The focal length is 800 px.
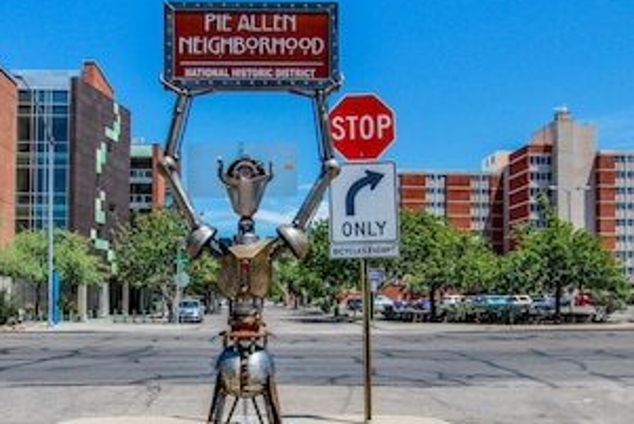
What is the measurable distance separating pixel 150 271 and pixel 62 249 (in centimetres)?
991

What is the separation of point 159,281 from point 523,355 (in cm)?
3885

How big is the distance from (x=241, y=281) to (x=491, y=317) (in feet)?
150

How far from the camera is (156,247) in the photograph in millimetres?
55213

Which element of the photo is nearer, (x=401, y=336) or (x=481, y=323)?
(x=401, y=336)

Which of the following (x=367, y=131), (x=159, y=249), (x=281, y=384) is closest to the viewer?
(x=367, y=131)

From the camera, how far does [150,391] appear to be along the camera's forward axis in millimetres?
12683

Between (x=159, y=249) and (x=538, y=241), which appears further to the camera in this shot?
(x=159, y=249)

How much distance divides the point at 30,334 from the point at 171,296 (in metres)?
25.1

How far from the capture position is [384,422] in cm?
828

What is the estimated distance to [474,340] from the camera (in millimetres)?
27939

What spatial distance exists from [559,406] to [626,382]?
152 inches

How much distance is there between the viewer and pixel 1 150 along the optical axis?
50369 mm

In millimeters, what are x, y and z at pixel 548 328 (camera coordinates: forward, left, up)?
(38167, -10809, -5494)

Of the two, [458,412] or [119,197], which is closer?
[458,412]

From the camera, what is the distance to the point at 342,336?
31091 mm

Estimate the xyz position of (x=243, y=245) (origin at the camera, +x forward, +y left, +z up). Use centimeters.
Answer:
(354, 33, -15)

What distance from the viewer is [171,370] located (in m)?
16.4

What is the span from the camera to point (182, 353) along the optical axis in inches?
839

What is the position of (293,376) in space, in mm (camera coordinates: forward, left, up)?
(15088, 450, -3135)

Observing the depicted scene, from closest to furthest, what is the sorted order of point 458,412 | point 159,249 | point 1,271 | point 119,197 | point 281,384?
point 458,412, point 281,384, point 1,271, point 159,249, point 119,197

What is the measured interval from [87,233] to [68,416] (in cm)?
5065

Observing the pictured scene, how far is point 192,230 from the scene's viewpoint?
11.5 ft
